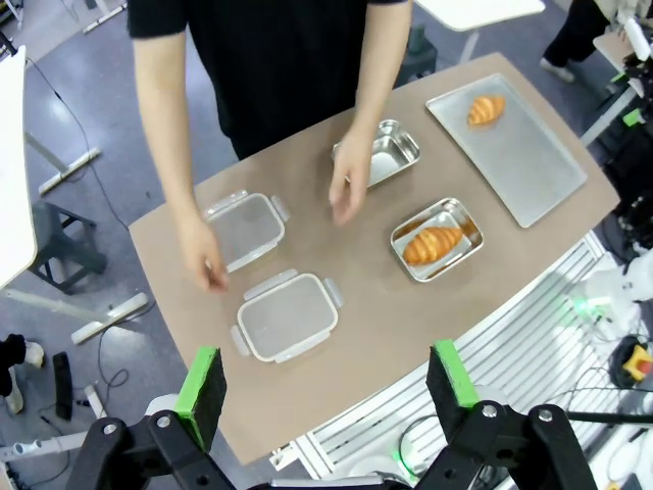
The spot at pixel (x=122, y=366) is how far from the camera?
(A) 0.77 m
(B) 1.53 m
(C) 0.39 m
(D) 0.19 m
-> B
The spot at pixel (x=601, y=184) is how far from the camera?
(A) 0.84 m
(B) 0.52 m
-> A
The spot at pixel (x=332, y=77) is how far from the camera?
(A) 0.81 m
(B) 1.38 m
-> A
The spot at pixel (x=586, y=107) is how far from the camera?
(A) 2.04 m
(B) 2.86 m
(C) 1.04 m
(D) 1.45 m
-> A
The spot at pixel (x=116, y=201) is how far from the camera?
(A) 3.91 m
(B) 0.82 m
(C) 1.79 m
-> C
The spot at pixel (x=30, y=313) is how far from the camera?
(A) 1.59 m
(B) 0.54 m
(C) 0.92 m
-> A
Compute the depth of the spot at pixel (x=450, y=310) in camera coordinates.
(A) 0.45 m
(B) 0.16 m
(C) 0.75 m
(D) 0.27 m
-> C
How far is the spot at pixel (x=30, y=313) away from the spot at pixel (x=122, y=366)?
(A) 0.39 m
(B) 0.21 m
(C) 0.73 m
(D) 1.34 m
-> C
